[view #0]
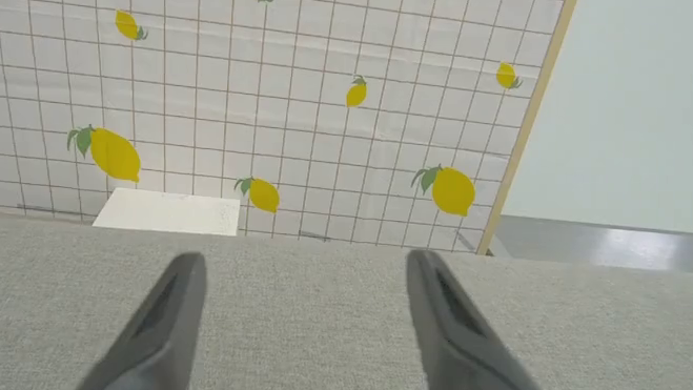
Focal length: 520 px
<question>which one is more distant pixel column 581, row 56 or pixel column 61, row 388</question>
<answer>pixel column 581, row 56</answer>
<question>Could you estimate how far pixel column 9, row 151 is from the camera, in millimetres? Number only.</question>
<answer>808</answer>
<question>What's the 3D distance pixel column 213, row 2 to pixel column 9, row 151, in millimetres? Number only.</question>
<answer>430</answer>
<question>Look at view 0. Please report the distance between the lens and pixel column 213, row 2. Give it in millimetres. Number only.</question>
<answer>752</answer>
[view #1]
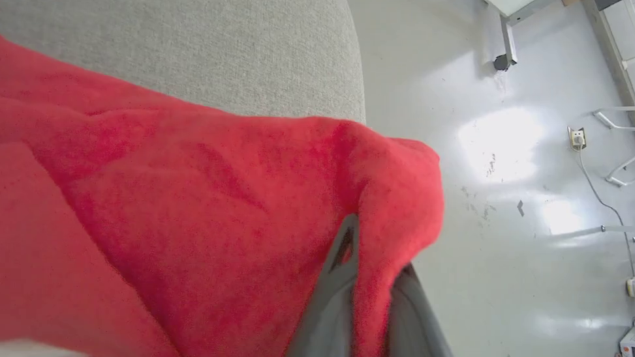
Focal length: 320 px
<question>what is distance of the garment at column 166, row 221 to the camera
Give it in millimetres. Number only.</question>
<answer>118</answer>
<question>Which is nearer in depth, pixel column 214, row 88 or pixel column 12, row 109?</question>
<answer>pixel column 12, row 109</answer>
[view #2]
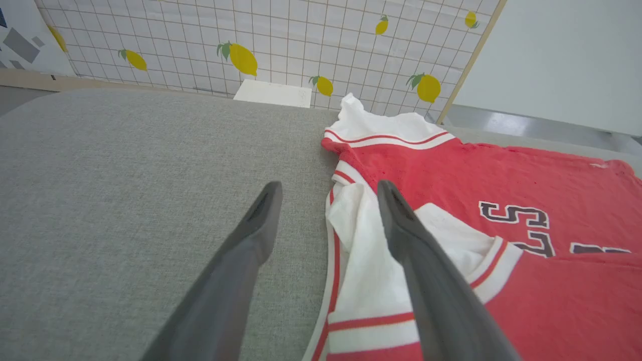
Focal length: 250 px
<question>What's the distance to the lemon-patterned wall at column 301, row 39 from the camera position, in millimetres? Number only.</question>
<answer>697</answer>
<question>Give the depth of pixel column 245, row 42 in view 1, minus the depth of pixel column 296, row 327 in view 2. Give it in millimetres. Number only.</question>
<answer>98</answer>
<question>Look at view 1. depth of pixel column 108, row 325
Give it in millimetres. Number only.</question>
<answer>104</answer>
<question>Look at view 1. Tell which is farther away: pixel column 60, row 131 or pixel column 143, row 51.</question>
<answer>pixel column 143, row 51</answer>
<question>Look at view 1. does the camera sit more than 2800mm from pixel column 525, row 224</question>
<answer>no</answer>
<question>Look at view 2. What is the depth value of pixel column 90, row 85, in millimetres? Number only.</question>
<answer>820</answer>
